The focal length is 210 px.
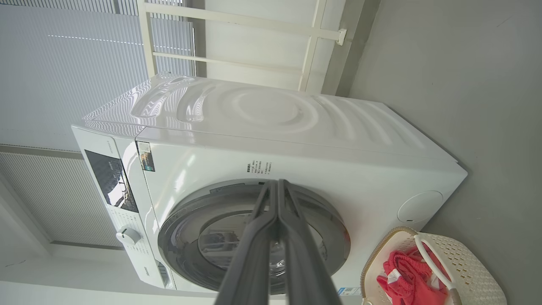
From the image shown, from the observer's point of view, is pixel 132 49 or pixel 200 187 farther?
pixel 132 49

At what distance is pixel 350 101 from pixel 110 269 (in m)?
2.451

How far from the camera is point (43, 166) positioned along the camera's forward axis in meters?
1.493

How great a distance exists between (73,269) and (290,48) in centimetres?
260.9

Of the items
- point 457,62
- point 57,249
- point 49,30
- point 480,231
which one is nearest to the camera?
point 480,231

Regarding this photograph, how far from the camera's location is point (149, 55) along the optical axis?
1.009 meters

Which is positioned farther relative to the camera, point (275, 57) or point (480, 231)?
point (275, 57)

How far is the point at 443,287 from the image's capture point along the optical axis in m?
0.386

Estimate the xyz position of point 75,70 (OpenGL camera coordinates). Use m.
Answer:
(-1.123, 0.464, -1.170)

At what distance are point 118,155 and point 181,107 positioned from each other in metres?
0.182

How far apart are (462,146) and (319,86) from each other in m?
0.838

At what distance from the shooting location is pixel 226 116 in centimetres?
50.2

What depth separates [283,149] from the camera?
0.412m

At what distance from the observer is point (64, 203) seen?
1693 millimetres

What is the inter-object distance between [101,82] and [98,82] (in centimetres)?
1.8

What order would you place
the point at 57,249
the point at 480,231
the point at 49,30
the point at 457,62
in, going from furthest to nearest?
the point at 57,249 → the point at 49,30 → the point at 457,62 → the point at 480,231

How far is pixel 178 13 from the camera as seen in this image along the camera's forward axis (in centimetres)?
92.8

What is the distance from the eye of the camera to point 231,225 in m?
0.499

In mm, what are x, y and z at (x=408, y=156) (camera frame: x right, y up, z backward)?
(307, -12, -444)

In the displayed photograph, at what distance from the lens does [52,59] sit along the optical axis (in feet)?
3.716

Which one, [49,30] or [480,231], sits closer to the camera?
[480,231]

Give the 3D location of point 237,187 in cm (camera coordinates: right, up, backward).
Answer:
(-6.1, -7.3, -40.7)

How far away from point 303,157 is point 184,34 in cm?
105.2
